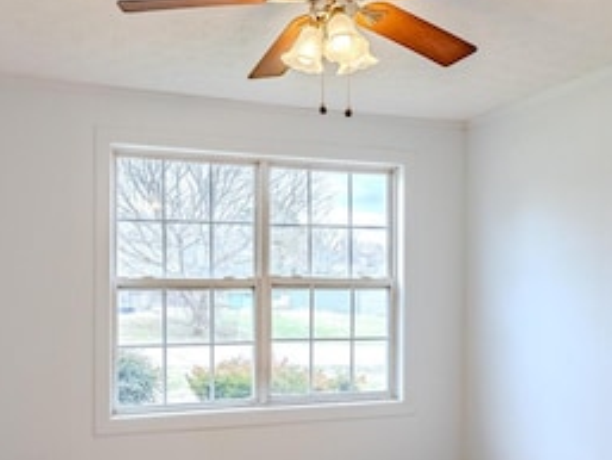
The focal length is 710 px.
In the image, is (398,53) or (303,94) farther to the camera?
(303,94)

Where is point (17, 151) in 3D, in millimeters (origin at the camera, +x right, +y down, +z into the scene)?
(-1514, -398, 3786)

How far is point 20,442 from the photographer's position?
144 inches

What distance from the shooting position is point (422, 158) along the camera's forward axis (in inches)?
185

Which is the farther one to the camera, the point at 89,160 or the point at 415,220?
the point at 415,220

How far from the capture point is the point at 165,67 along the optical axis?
3.62 metres

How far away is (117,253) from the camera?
404cm

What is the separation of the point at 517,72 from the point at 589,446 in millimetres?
1970

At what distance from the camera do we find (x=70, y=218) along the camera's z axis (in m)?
3.86

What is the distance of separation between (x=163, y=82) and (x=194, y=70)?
0.28 metres

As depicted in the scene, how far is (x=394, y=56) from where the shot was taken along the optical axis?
346 cm

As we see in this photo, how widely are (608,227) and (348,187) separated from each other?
163 centimetres

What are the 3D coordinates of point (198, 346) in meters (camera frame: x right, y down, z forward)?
(-0.64, 0.70, 4.17)

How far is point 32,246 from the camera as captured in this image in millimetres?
3769

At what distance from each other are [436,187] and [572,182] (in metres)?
1.01

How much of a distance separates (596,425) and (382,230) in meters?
1.79

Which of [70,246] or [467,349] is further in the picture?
[467,349]

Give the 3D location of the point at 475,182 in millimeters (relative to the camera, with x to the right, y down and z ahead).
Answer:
(1100, -292, 4710)

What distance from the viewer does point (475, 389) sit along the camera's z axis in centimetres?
458

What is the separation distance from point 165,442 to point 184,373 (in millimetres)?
415

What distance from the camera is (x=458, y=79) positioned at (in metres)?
3.84
